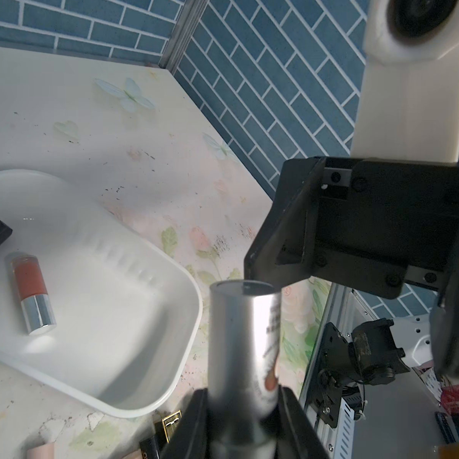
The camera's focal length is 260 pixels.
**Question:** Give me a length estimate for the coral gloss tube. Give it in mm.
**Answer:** around 76 mm

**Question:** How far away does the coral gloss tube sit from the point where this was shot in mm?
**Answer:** around 254 mm

